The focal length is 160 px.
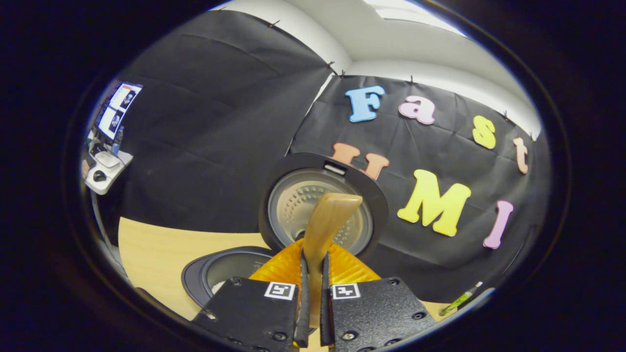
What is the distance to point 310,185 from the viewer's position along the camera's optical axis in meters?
0.205

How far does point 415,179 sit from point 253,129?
3.009ft

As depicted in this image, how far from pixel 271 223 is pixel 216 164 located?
2.209ft

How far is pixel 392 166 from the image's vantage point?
0.753 m

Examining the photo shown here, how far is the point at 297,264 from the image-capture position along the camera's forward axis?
3.77 inches

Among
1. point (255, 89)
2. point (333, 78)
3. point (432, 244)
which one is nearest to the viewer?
point (432, 244)

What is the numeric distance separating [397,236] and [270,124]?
0.961 metres

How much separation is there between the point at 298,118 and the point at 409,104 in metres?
0.747

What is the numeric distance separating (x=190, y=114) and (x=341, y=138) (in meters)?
0.881

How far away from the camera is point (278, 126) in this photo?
86.7 cm

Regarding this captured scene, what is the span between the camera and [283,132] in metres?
0.897

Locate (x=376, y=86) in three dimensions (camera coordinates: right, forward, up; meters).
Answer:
(0.468, 0.894, 0.769)

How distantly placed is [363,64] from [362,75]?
0.288m

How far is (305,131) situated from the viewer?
37.52 inches

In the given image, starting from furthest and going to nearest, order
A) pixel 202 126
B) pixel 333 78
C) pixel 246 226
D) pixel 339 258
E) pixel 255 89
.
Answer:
1. pixel 333 78
2. pixel 246 226
3. pixel 255 89
4. pixel 202 126
5. pixel 339 258

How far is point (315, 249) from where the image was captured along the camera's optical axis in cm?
10.6

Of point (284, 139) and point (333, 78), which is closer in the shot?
point (284, 139)

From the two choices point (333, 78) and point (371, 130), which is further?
point (333, 78)

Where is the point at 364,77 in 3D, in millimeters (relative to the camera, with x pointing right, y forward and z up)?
(409, 956, 930)

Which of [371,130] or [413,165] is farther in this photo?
[371,130]

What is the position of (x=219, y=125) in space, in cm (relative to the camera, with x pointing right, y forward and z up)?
(-49.2, 67.2, 31.9)

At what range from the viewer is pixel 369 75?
38.42 inches

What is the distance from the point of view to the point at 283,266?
91 mm
